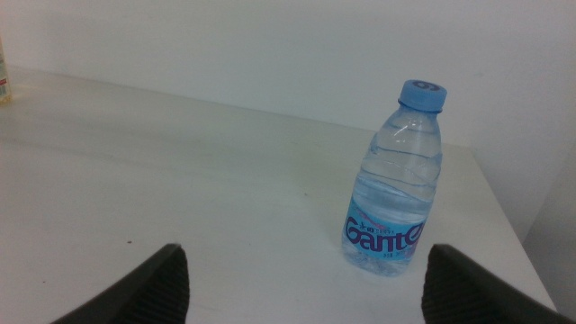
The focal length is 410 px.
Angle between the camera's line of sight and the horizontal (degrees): 29°
